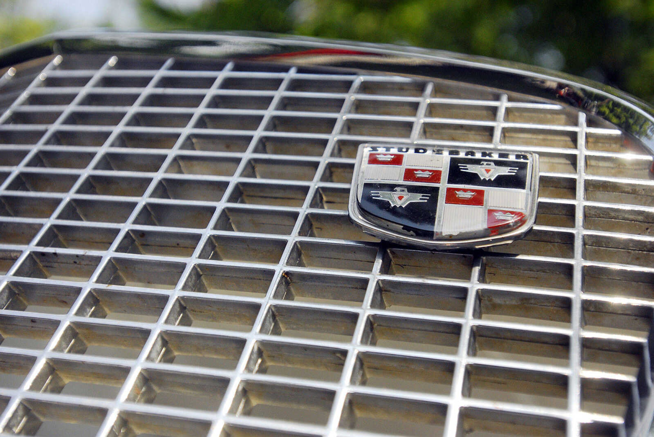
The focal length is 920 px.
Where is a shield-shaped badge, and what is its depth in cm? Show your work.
Location: (443, 195)
Opposite edges: (350, 191), (536, 198)
Size in pixels = √((536 - 350)² + (198 - 191)²) = 186 px
Real size ≈ 6.5 cm
Depth = focal length · real size / size in pixels = 920 · 6.5 / 186 = 32.2 cm
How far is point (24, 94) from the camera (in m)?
0.423
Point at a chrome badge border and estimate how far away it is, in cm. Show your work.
Location: (443, 242)
Opposite edges: (348, 204), (536, 210)
Size in pixels = √((536 - 348)² + (210 - 204)²) = 188 px
Real size ≈ 6.4 cm
Depth = focal length · real size / size in pixels = 920 · 6.4 / 188 = 31.3 cm
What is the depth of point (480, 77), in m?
0.393
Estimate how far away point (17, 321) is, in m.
0.319
